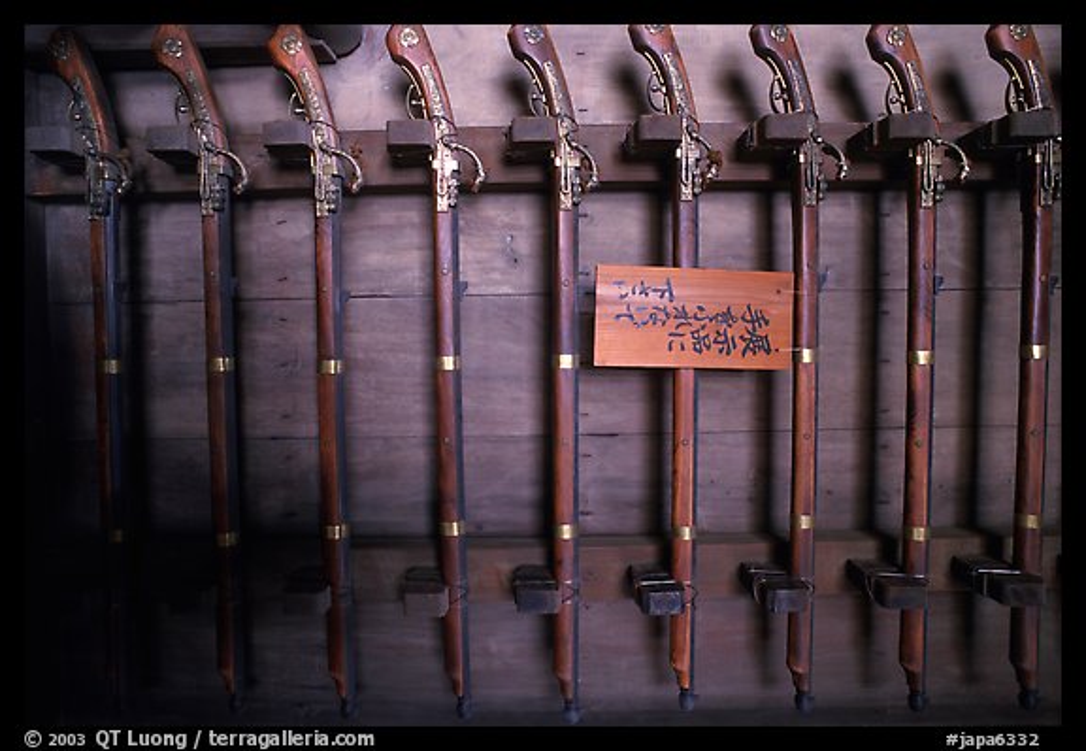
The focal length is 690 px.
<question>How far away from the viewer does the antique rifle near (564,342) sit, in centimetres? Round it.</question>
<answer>about 126 cm</answer>
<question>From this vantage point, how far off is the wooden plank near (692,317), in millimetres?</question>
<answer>about 1290 mm</answer>
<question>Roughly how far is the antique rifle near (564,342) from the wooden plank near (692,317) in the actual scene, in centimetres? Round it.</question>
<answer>about 25 cm</answer>
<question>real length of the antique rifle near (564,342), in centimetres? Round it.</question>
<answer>about 129 cm</answer>
